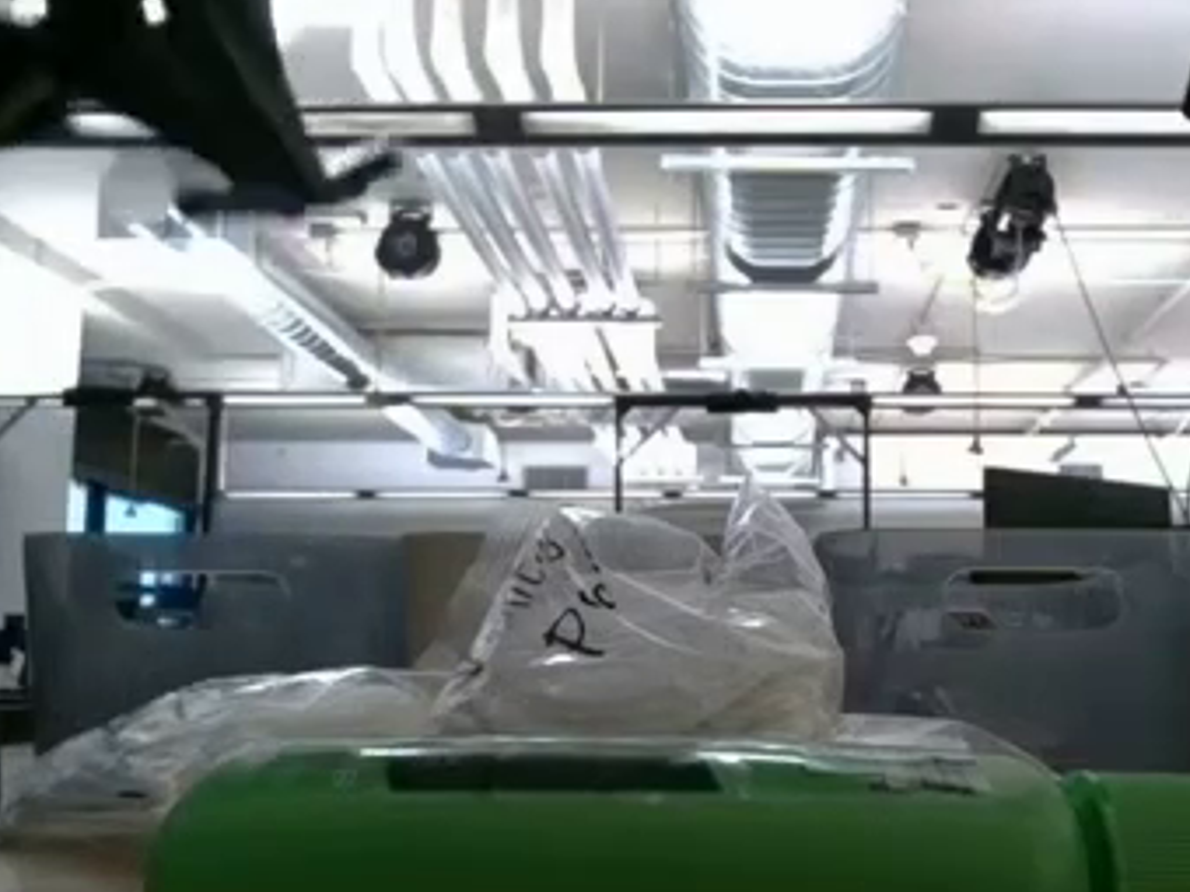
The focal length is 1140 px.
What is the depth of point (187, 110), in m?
0.379
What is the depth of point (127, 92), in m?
0.372
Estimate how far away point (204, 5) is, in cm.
35.6
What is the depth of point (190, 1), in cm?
35.5
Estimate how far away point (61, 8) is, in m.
0.362
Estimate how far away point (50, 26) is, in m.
0.367
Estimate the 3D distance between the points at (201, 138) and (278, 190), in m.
0.028
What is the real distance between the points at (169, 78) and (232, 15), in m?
0.030
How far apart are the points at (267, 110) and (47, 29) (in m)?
0.069
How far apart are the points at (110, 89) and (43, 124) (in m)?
0.080
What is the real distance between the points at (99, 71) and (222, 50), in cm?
3.9
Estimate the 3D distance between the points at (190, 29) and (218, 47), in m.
0.009
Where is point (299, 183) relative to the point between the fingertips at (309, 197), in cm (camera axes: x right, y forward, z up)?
0.0, -0.9, 0.2
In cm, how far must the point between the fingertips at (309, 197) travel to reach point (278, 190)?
1.1
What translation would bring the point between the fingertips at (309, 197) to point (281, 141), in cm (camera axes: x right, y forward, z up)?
-0.2, -2.0, 1.3
